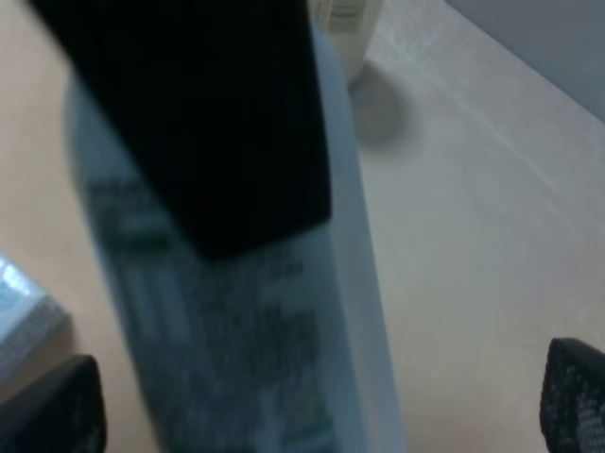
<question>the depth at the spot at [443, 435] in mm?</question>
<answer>roughly 358 millimeters</answer>
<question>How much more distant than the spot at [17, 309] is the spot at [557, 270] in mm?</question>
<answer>roughly 117 millimeters</answer>
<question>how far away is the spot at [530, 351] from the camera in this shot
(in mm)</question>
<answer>roughly 391 millimeters</answer>
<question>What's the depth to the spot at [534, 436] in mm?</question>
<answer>roughly 367 millimeters</answer>
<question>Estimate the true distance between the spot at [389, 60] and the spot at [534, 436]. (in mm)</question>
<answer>roughly 304 millimeters</answer>
